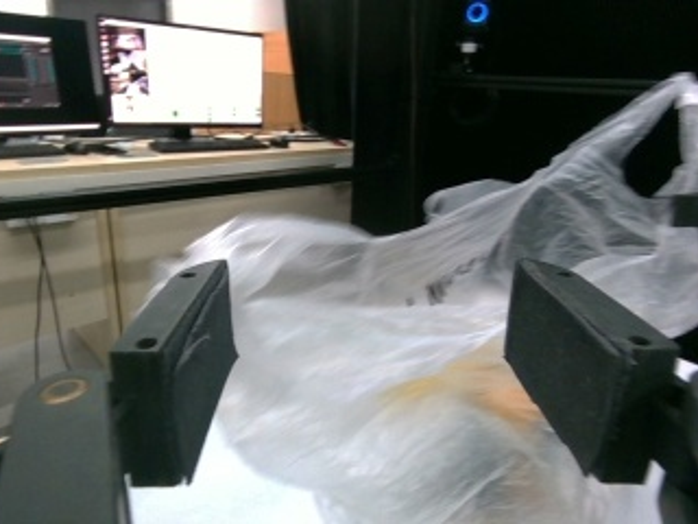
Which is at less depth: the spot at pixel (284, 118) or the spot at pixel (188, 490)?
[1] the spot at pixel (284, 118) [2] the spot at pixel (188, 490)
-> [2]
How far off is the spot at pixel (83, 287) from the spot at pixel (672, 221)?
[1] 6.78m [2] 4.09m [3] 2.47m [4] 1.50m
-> [4]
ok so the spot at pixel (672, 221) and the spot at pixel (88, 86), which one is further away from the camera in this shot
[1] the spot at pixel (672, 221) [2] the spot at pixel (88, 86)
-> [2]
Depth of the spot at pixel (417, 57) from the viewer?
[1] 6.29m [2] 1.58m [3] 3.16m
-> [2]
